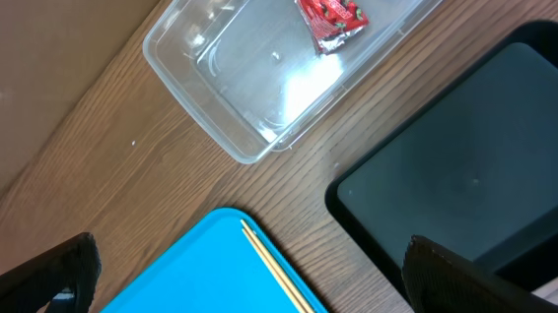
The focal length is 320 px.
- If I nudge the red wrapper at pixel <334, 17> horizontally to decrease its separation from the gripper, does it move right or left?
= left
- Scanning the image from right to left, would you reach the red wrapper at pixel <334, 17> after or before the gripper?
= before
